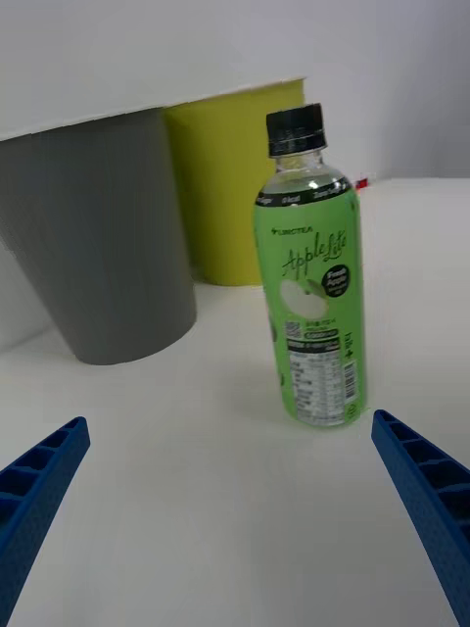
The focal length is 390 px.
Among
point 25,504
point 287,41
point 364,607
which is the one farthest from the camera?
point 287,41

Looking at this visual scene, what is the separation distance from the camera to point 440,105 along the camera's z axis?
0.877 metres

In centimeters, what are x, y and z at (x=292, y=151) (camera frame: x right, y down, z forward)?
(3.1, -8.6, 20.1)

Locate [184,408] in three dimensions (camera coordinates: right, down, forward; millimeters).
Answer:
(-42, 78, 325)

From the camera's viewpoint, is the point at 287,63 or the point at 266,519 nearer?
the point at 266,519

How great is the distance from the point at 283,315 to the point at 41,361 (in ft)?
1.117

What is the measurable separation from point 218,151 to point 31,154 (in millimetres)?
201

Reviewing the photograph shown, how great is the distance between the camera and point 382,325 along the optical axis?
0.374 m

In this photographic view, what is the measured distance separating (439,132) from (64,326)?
3.103 feet

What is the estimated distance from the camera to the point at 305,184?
0.665ft

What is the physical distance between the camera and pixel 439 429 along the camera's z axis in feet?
0.822

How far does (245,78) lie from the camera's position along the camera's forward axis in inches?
23.57

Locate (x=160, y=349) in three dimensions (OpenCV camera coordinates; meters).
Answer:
(-0.080, 0.037, 0.418)

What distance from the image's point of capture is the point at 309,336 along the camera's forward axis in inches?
9.33

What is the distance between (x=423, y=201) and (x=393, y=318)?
0.407 metres

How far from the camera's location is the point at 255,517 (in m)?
0.223

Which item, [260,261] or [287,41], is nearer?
[260,261]

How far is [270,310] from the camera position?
0.249 meters

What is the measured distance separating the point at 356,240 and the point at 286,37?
1.888ft

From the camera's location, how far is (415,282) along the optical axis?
1.438 ft

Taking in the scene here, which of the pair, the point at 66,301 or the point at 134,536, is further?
the point at 66,301

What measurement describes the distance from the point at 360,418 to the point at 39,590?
22.3 centimetres

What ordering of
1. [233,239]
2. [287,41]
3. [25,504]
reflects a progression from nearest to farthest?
[25,504], [233,239], [287,41]
